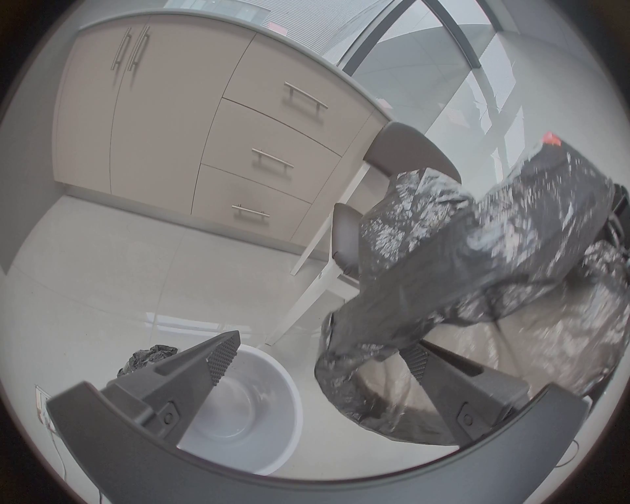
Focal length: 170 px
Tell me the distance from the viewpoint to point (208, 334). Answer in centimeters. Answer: Somewhere near 43.9 cm.
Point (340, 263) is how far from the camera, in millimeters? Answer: Its depth is about 293 mm.
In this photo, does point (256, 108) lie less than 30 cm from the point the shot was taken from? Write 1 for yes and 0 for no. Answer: 0
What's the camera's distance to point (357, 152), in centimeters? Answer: Maybe 57.7 cm.
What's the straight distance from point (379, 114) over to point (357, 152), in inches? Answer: Close to 6.5 in.
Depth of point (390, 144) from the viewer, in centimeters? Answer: About 46.3 cm from the camera.
